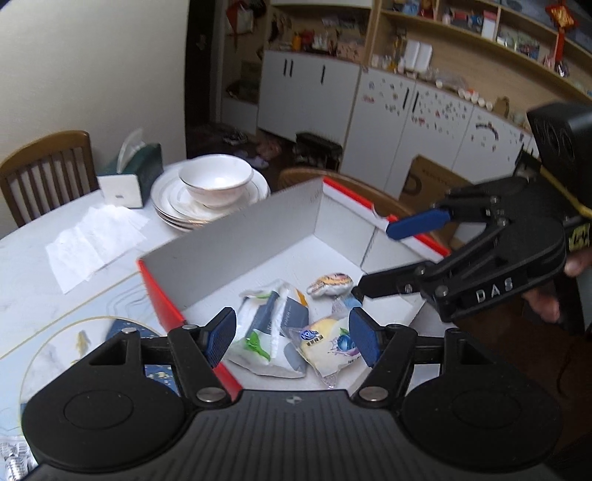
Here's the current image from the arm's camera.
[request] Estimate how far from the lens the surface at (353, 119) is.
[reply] 6.1 ft
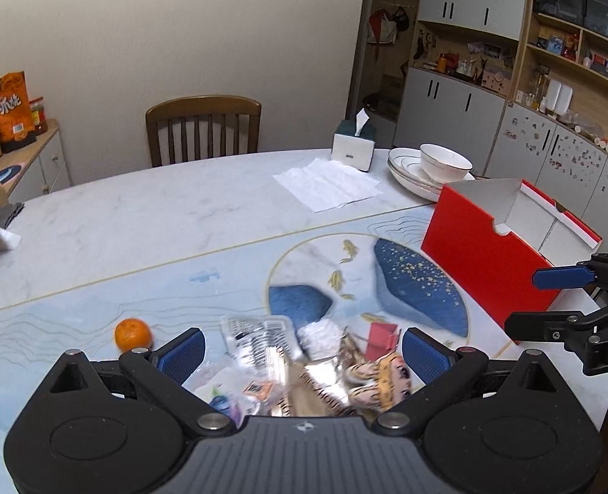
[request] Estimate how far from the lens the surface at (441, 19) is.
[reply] 5.9 ft
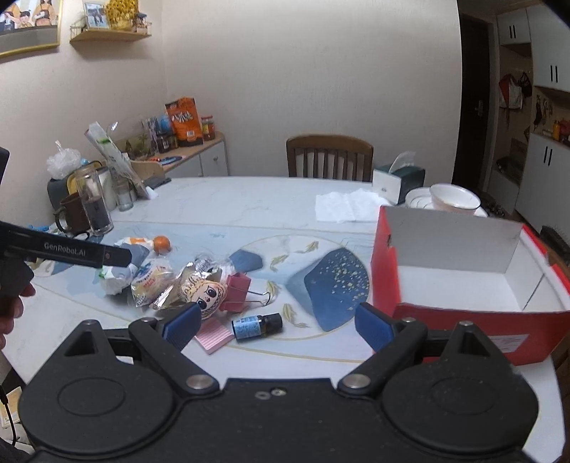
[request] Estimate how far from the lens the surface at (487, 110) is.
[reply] 6.7 ft
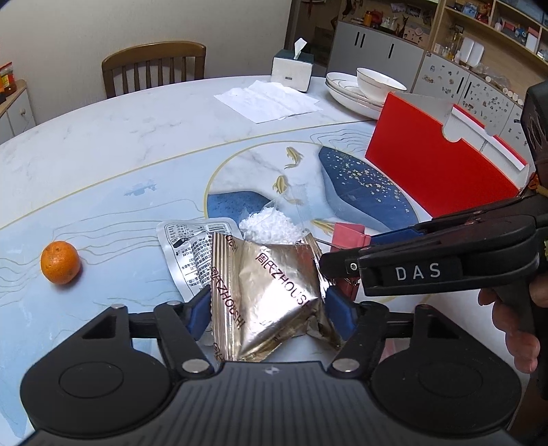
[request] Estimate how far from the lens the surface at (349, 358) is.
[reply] 0.2 ft
